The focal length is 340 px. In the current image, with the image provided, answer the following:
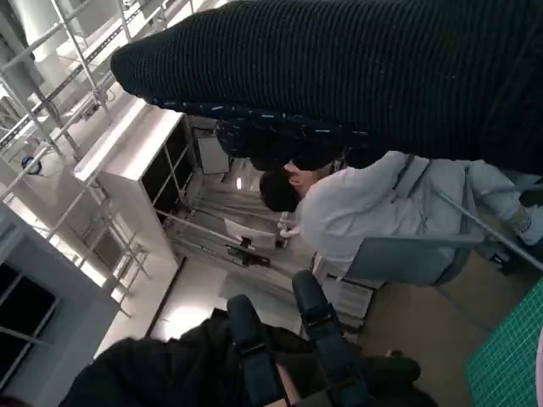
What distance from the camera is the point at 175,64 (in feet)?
0.281

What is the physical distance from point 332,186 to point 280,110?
91.0 cm

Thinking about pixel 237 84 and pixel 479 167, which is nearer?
pixel 237 84

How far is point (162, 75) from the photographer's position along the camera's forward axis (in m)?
0.087

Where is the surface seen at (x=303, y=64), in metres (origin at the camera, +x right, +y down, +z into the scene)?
(0.007, -0.031, 0.077)

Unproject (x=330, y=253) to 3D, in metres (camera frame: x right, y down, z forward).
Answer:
(0.190, 0.162, 1.084)

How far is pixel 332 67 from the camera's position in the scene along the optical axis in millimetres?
75

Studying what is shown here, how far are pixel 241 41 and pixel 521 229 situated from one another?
1.284 meters

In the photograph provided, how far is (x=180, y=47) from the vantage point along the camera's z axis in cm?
8.5

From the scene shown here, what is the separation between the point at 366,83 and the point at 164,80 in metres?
0.050

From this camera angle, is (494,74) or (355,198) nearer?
(494,74)

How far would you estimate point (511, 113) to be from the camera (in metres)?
0.063

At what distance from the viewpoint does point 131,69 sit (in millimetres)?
92

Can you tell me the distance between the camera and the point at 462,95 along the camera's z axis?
6.8cm

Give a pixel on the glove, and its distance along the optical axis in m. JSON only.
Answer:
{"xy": [356, 76], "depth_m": 0.074}

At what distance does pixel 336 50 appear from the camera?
74 millimetres
